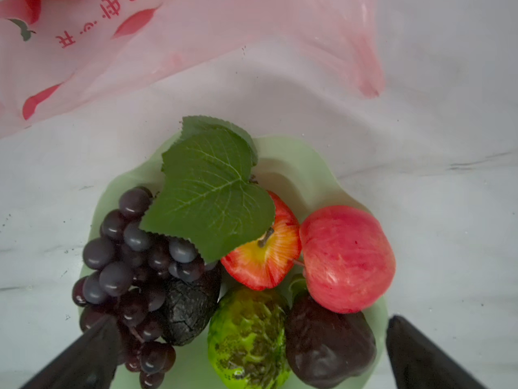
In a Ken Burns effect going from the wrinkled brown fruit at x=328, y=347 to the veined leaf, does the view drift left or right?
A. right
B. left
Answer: B. left
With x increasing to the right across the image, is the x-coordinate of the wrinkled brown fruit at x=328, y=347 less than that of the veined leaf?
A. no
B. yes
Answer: A. no
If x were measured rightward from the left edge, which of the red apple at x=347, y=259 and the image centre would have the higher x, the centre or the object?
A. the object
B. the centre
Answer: A. the object
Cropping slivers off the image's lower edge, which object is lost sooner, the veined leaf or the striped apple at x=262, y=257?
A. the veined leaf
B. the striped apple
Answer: B. the striped apple
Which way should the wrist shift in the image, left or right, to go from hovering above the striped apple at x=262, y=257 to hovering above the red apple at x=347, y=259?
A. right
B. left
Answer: A. right
